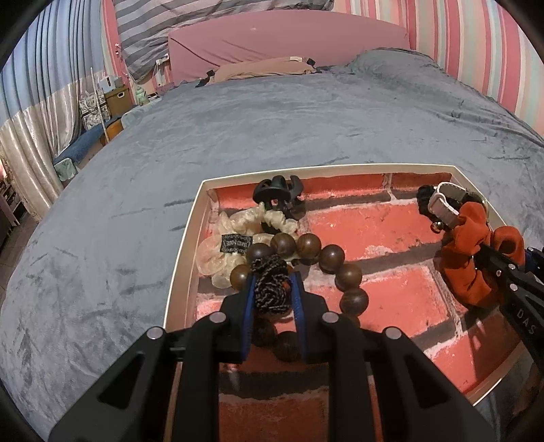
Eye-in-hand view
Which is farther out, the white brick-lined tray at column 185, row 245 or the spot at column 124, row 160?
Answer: the spot at column 124, row 160
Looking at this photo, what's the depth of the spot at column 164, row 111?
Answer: 64.7 centimetres
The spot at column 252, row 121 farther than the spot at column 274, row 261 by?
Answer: 28.2 centimetres
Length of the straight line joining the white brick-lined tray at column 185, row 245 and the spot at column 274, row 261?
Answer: 7.1 centimetres
